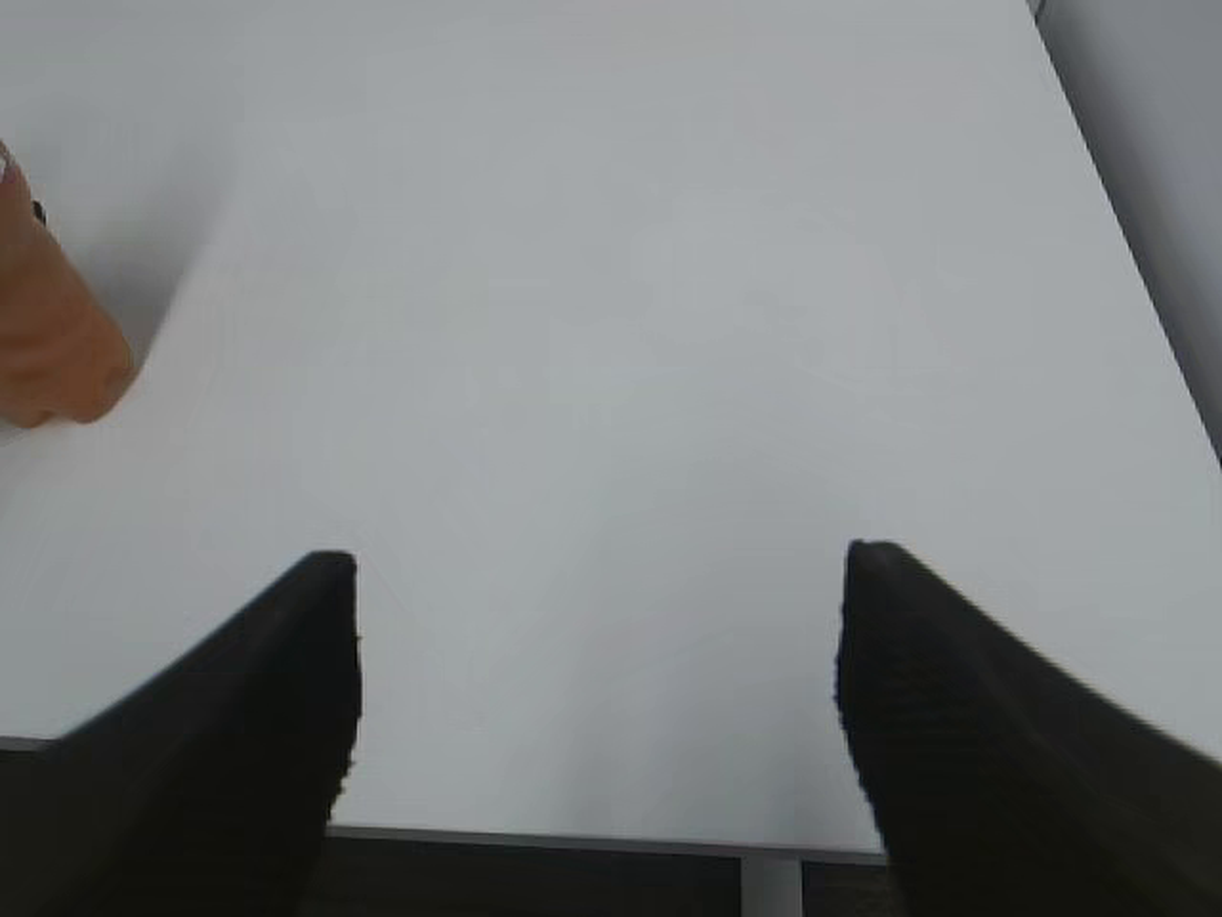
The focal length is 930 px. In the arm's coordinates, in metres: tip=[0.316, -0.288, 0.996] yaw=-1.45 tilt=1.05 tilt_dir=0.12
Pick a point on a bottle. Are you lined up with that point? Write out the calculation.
Bottle: at (46, 346)
Where the gripper would land, going straight down: (595, 910)
Offset right in the picture ≈ -0.228 m
Offset up in the picture ≈ 0.208 m
Picture right, in the arm's axes = (cos(yaw), sin(yaw)) = (cos(-1.45), sin(-1.45)) = (0.121, -0.993)
Picture up, in the arm's axes = (-sin(yaw), cos(yaw)) = (0.993, 0.121)
Move = offset right × picture right + offset up × picture up = -0.228 × (0.121, -0.993) + 0.208 × (0.993, 0.121) = (0.179, 0.252) m
Goal = tip + move = (0.316, -0.288) + (0.179, 0.252) = (0.495, -0.036) m
Length of the move = √(0.179² + 0.252²) = 0.309 m
Lined up (within 0.02 m)? 0.309 ≥ 0.02, so no
